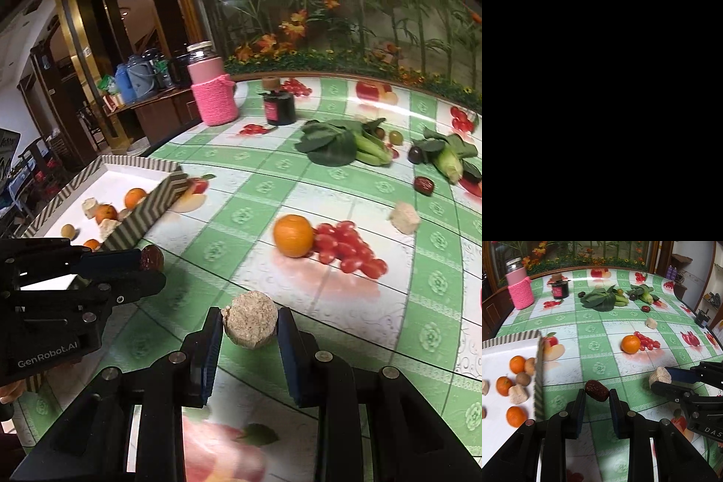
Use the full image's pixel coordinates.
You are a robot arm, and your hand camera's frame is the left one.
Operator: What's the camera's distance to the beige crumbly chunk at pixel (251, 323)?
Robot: About 0.108 metres
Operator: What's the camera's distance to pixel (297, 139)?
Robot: About 0.319 metres
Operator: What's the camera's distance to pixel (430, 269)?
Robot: About 0.142 metres
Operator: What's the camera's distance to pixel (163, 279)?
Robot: About 0.149 metres
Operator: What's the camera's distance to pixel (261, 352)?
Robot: About 0.137 metres
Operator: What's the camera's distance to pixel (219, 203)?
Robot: About 0.248 metres
